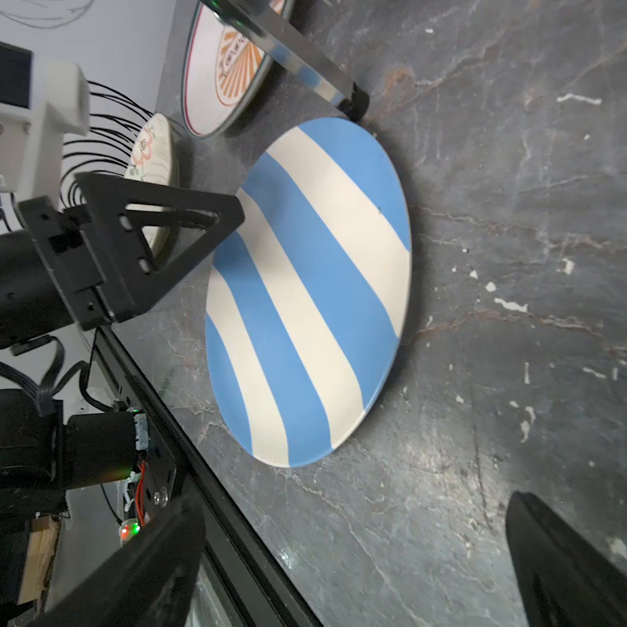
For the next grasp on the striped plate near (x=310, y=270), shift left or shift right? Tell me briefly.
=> Left!
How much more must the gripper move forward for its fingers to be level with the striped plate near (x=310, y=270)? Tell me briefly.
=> The striped plate near (x=310, y=270) is 14 cm ahead.
